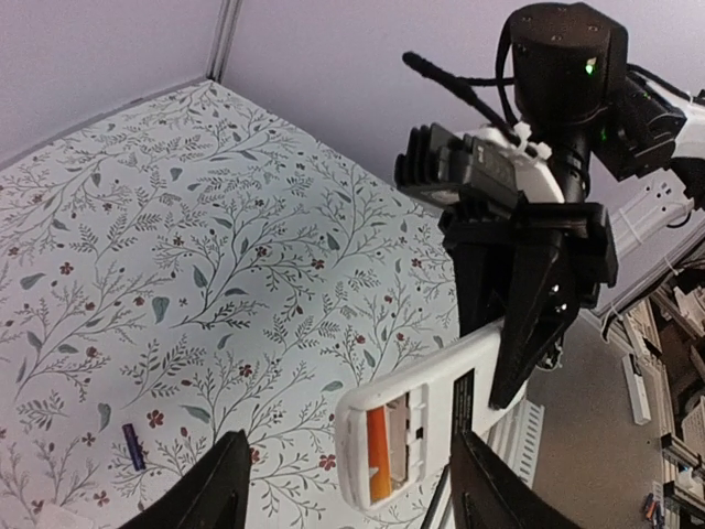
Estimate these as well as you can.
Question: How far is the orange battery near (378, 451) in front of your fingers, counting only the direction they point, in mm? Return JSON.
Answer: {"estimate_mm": 19}

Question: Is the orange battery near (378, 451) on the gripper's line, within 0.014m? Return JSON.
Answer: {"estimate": false}

